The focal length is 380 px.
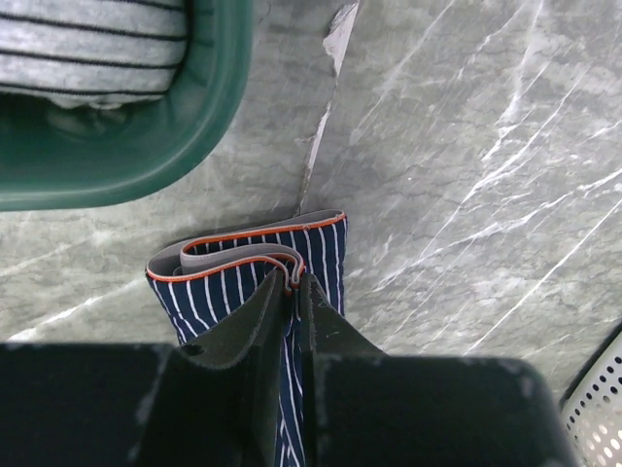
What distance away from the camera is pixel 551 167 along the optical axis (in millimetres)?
207

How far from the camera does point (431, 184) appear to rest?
0.622 feet

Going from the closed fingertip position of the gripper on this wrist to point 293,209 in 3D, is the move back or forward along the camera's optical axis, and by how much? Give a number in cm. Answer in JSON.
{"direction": "forward", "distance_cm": 2.6}

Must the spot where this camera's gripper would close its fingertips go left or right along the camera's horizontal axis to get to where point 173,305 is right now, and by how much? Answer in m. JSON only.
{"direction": "left", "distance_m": 0.050}

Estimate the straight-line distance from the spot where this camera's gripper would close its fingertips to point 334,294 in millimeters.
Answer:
36

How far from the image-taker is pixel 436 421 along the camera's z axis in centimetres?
3.0

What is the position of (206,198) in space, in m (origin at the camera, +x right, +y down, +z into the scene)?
(-0.044, -0.016, 0.161)

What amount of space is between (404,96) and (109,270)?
5.85 inches

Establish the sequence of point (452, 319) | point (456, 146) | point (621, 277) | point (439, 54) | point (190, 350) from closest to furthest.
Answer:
point (190, 350), point (439, 54), point (456, 146), point (452, 319), point (621, 277)

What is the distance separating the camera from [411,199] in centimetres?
19.1

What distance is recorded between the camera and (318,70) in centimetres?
14.7

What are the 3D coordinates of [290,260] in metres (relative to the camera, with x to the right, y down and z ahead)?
(-0.008, 0.010, 0.158)

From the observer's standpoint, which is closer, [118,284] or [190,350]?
[190,350]

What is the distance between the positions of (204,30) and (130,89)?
0.069 ft

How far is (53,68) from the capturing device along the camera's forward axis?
0.072m

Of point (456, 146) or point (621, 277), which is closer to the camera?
point (456, 146)

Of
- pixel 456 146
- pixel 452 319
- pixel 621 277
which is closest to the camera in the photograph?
pixel 456 146

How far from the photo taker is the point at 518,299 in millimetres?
260

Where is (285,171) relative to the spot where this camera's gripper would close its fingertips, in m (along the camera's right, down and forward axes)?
(-0.005, -0.045, 0.015)

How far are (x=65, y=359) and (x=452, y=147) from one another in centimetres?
18.2

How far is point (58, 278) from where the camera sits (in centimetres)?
16.0

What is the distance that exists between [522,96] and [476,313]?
14.1cm

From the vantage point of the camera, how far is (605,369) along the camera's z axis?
0.318 m

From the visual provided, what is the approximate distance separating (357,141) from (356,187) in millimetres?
22

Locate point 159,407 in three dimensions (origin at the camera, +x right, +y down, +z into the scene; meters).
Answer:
(-0.012, 0.014, 0.031)

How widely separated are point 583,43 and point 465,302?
0.152 meters

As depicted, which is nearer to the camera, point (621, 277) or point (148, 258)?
point (148, 258)
